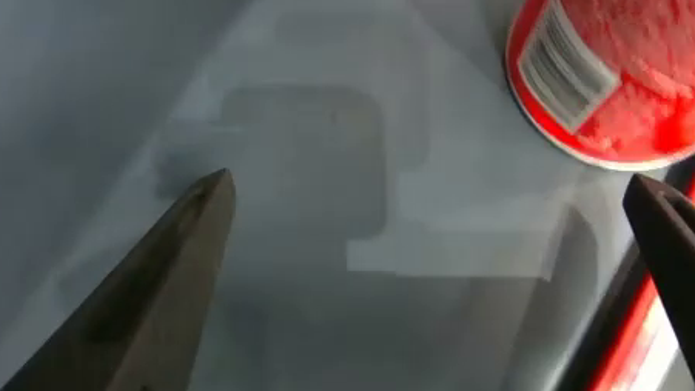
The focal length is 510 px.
(1) Is a red can in the frame?
Solution: yes
